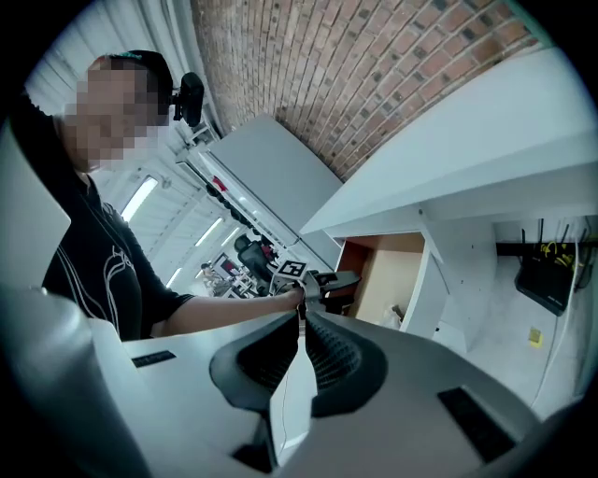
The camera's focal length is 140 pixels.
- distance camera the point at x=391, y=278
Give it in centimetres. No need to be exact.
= 35
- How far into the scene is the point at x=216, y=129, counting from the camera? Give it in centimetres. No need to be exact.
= 167
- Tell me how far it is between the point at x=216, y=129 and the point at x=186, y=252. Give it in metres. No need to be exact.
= 3.81
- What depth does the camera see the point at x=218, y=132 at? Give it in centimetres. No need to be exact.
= 173
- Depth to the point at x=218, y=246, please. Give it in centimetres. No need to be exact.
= 406
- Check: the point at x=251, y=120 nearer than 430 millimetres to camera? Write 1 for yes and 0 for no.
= 0
